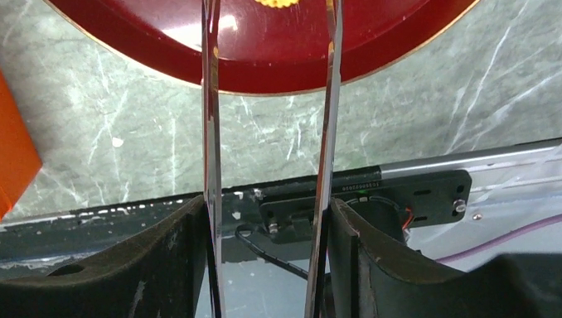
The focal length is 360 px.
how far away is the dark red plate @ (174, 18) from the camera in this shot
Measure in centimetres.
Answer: Around 23.1 cm.
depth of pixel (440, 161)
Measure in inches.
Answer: Around 12.7 in.
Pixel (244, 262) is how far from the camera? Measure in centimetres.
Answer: Around 42.5 cm.
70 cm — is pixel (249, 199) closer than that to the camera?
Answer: Yes.
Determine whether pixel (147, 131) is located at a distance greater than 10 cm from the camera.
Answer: Yes.
